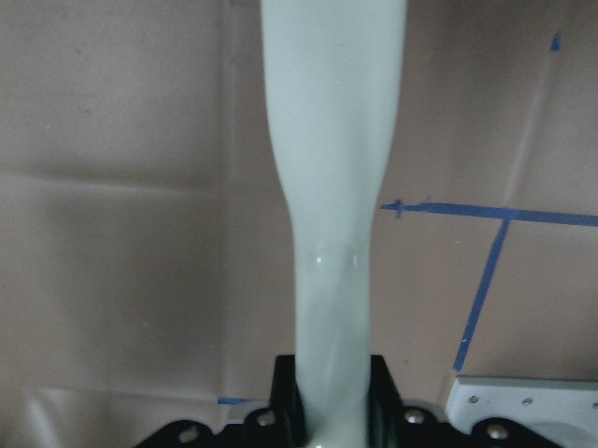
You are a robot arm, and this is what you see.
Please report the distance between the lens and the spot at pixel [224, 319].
About 42.5 centimeters.
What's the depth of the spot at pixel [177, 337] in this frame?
About 43.4 centimeters.
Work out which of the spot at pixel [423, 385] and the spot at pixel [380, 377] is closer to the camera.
The spot at pixel [380, 377].
